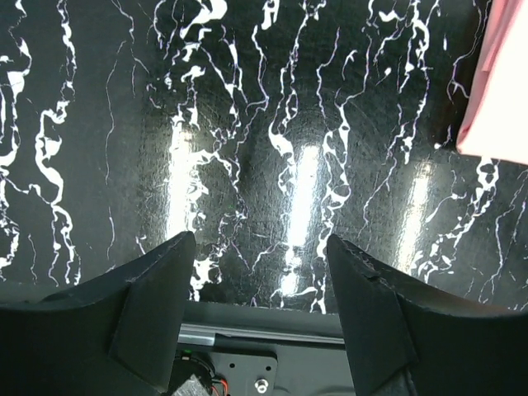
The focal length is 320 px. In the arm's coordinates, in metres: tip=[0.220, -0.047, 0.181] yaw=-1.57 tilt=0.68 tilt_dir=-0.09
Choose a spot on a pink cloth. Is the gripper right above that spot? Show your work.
Pink cloth: at (493, 129)
Spot straight below the gripper: (250, 187)
Gap right in the image: about 0.217 m
Gap up in the image: about 0.059 m
Image right, in the arm's axes = (cos(yaw), sin(yaw)) = (cos(-1.57), sin(-1.57)) = (0.001, -1.000)
Image up, in the arm's axes = (-sin(yaw), cos(yaw)) = (1.000, 0.001)
Move = gap right * image right + gap up * image up = 0.217 * (0.001, -1.000) + 0.059 * (1.000, 0.001) = (0.059, -0.217) m
New position = tip + move = (0.220, -0.047) + (0.059, -0.217) = (0.279, -0.264) m
Distance to move = sqrt(0.059^2 + (-0.217)^2) = 0.225 m
Lined up (within 0.02 m)? 0.225 >= 0.02, so no
